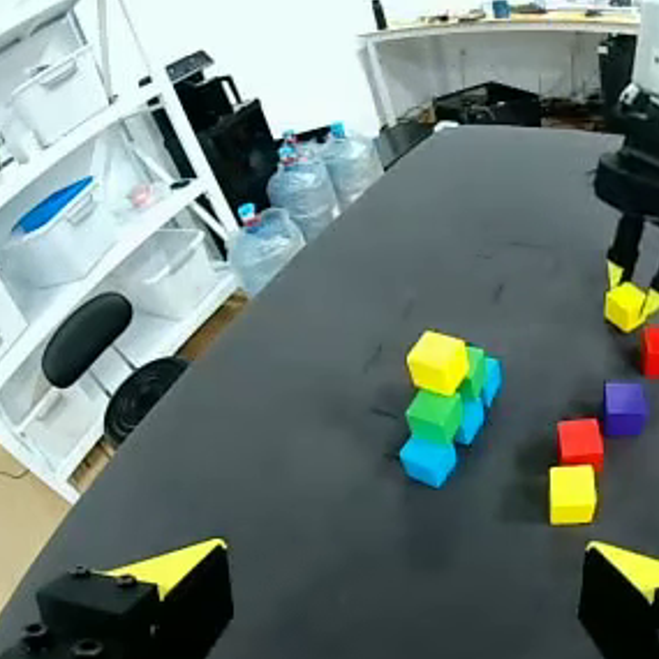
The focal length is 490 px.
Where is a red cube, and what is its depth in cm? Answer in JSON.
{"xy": [579, 435], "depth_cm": 33.2}
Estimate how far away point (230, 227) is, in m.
1.723
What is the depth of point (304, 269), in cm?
61.9
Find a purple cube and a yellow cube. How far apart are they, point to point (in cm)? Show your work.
Purple cube: at (625, 405), depth: about 33.6 cm
Yellow cube: at (440, 359), depth: about 33.2 cm
Gap in the image plane: about 14.4 cm
Depth gap = 33.6 - 33.2 = 0.4 cm
Distance = sqrt(gap in the image plane^2 + depth gap^2) = sqrt(14.4^2 + 0.4^2) = 14.4 cm
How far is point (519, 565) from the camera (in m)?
0.308
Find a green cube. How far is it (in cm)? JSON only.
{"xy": [435, 417], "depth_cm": 33.8}
